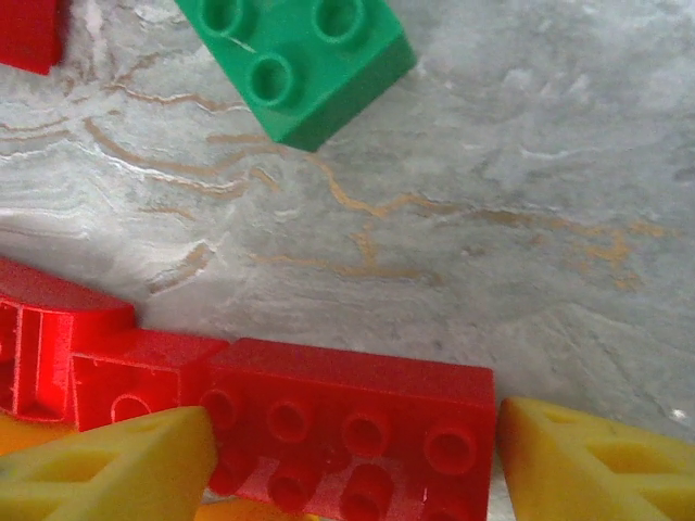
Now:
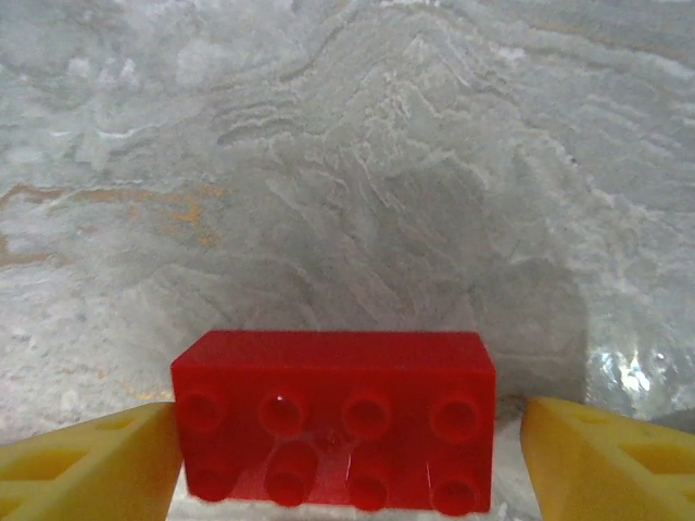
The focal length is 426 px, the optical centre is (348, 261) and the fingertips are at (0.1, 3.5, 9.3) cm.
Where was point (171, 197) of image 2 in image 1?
[592, 230]
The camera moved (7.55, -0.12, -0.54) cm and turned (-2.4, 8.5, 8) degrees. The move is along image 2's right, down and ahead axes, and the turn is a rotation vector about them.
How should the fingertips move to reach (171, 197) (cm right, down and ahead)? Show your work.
Same point in image 1: (592, 230)
Lens distortion: small
With the camera's turn undone = (592, 230) rotated by (2.4, -8.5, -8) degrees = (508, 187)
Shift in x = 508 - 171 = 337 px
Pixels from centre = 508 - 348 = 160 px
Depth = (focal length · move right - pixels from centre · move ahead) / shift = (426 · 7.55 - 160 · (-0.54)) / 337 = (3216.3 - (-86.4)) / 337 = 3302.7 / 337 = 9.8 cm
Right of the camera = (x - centre x) · depth / focal length = (171 - 348) · 9.8 / 426 = -4.1 cm
Down from the camera = (y - centre y) · depth / focal length = (197 - 261) · 9.8 / 426 = -1.5 cm
Offset = (right, down, depth) - fingertips = (-4.1, -1.5, 9.8) - (0.1, 3.5, 9.3) = (-4.2, -5.0, 0.5) cm
Between the fingers? no
